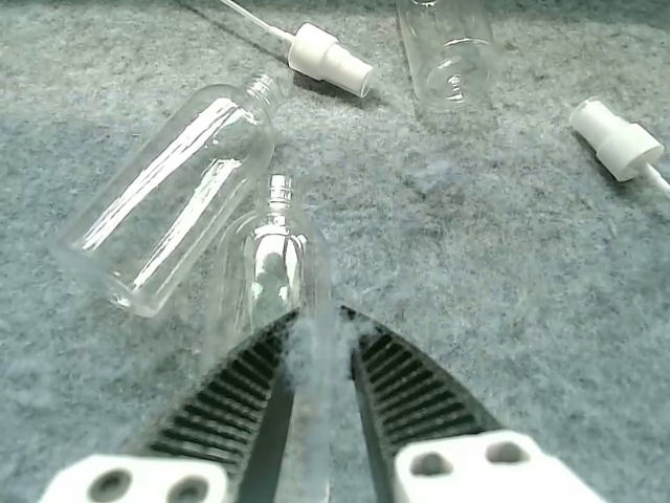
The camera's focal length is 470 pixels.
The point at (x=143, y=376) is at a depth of seven inches.
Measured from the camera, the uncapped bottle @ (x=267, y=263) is six inches away.
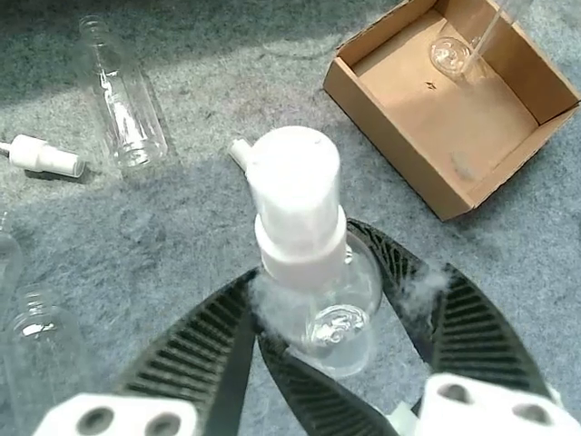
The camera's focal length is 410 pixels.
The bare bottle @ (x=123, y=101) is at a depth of twelve inches.
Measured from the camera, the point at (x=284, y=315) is five inches away.
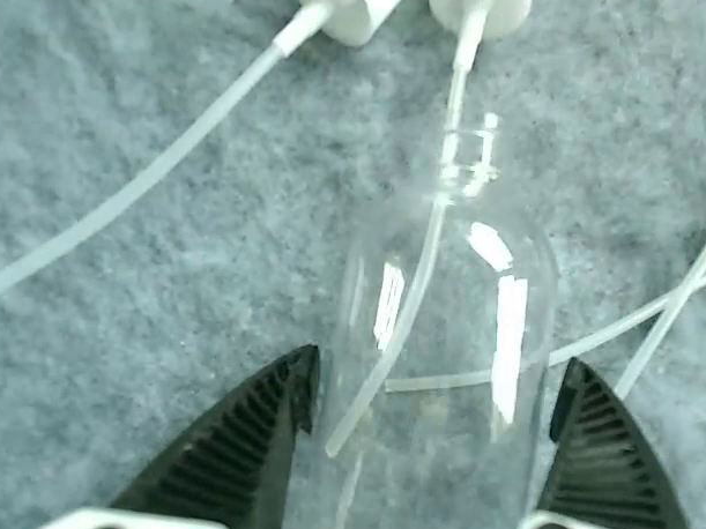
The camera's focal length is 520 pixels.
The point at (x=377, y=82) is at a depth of five inches.
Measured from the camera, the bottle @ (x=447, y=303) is five inches away.
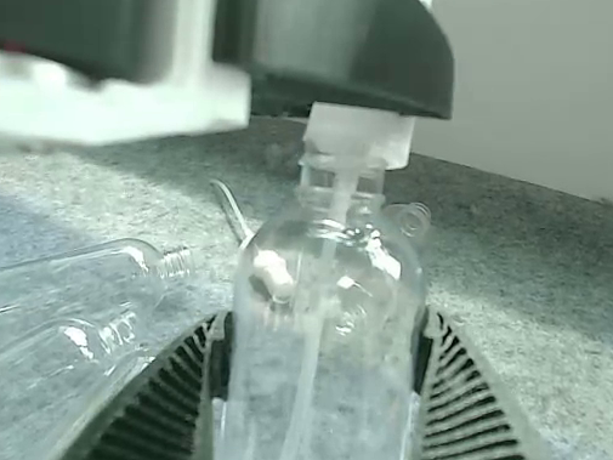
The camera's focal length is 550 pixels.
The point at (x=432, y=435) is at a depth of four inches.
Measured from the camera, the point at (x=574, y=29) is fifteen inches away.
